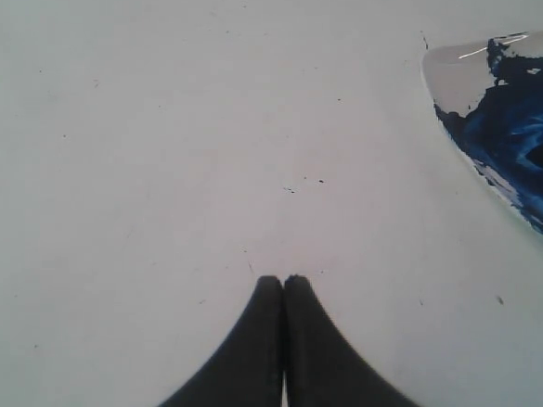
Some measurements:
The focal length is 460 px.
what depth is point (358, 242) at
Options: 609 mm | 134 mm | 1298 mm | 286 mm
Answer:
286 mm
What's the depth of point (129, 243) in this frame?
Options: 582 mm | 310 mm | 1093 mm | 2053 mm
Answer:
310 mm
Is point (376, 96) nearer the camera than point (269, 266), or is it the reverse?
Options: point (376, 96) | point (269, 266)
Answer:
point (269, 266)
What is the distance between the camera and point (361, 179)?
Options: 624 mm | 323 mm
Answer:
323 mm
What distance is point (179, 238) from the camera at?
Options: 524 mm | 306 mm | 179 mm
Answer:
306 mm
For the log: distance between point (179, 238) and point (358, 242)?
Options: 118 mm | 57 mm
Answer:
118 mm
